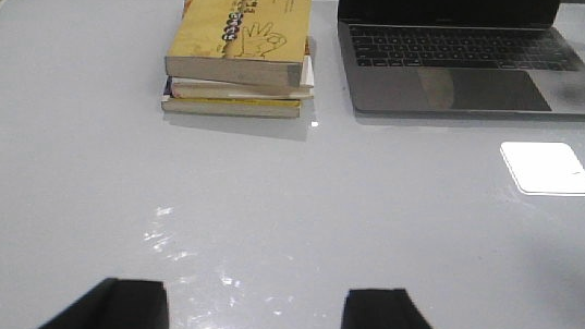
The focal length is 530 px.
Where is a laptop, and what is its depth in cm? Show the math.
Position in the image: (443, 36)
Edges: (340, 38), (562, 38)
Size in the image = 562 - 340 = 222 px
Real size ≈ 29.8 cm
Depth = focal length × real size / size in the image = 530 × 29.8 / 222 = 71.1 cm
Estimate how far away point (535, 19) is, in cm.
74.0
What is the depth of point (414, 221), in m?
0.486
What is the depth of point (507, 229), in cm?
48.3
